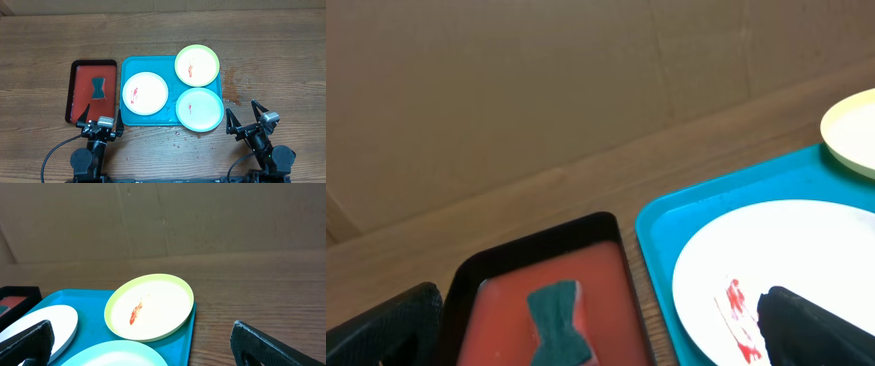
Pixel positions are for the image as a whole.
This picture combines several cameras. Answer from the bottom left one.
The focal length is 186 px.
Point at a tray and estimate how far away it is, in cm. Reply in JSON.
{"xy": [83, 300], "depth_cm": 49.6}
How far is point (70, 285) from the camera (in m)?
0.60
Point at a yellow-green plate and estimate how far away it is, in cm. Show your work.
Location: (151, 305)
Endpoints: (108, 328), (190, 287)
Size in pixels = √((190 - 108)² + (328 - 287)²) = 92 px
True size ≈ 18.2 cm
Distance = focal length · true size / size in pixels = 186 · 18.2 / 92 = 36.8 cm
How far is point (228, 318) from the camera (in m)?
0.34
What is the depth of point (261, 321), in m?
0.31
